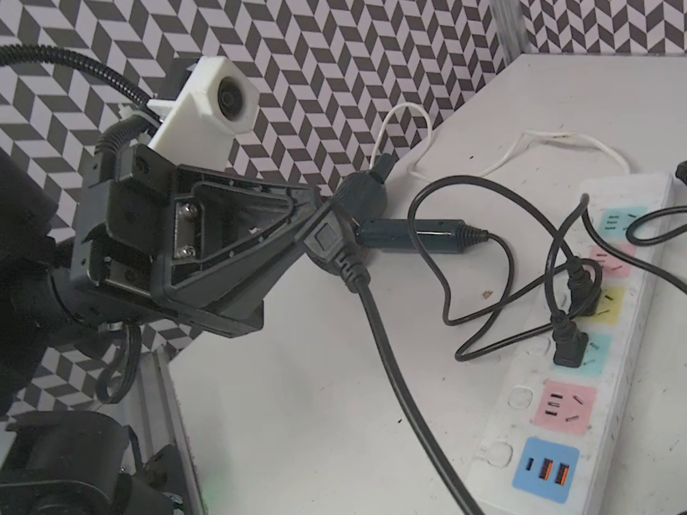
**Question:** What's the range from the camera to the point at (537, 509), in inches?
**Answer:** approx. 10 inches

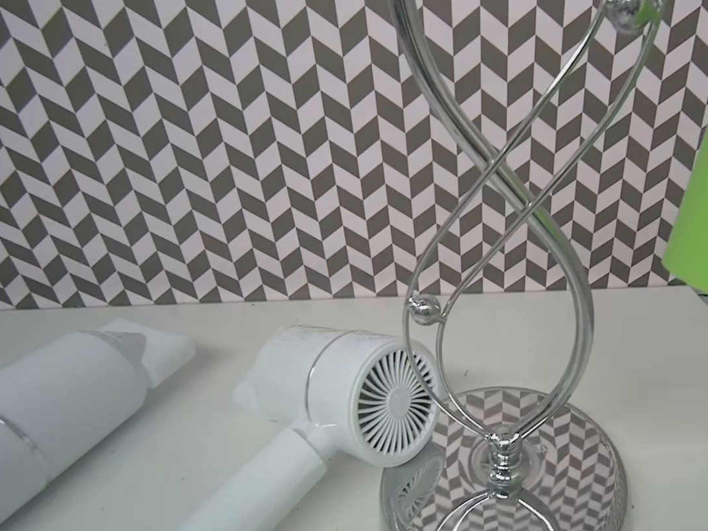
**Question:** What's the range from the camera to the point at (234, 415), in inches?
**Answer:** approx. 13 inches

